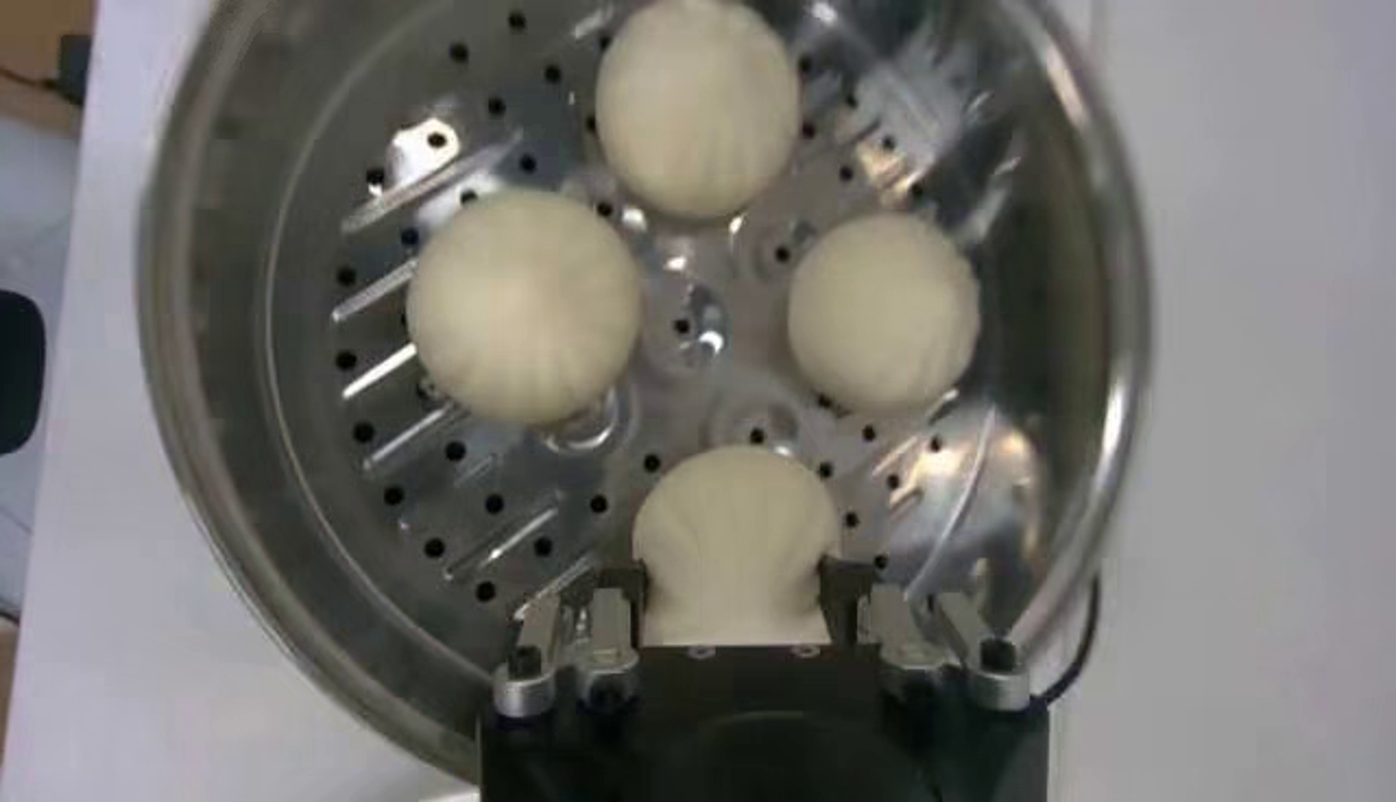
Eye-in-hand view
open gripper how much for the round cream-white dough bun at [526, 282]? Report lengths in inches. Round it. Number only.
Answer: 3
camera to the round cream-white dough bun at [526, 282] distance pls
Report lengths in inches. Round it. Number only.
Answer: 8
